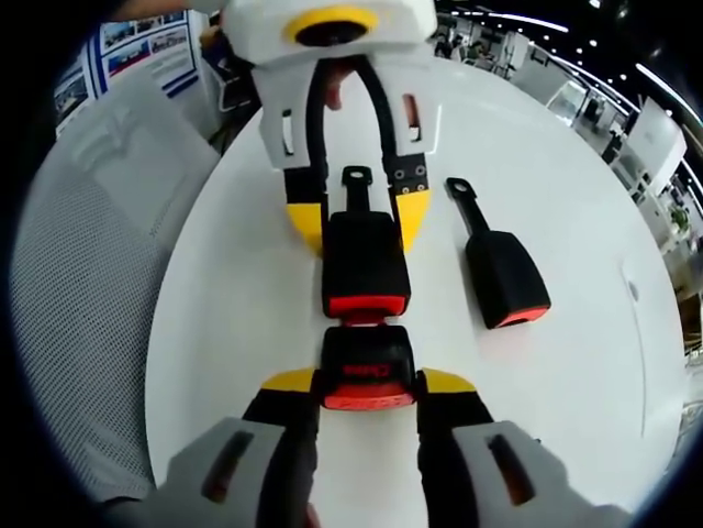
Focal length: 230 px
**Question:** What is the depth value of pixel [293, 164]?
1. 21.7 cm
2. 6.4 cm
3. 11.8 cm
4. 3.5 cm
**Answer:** 3

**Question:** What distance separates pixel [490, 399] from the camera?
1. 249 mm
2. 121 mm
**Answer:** 2

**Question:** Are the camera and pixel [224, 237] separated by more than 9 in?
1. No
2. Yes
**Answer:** 1

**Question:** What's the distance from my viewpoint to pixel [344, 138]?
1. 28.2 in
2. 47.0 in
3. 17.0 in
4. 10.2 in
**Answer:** 4

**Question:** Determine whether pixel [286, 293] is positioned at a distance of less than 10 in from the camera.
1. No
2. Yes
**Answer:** 2

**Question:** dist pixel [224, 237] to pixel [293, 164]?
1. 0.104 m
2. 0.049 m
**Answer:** 1

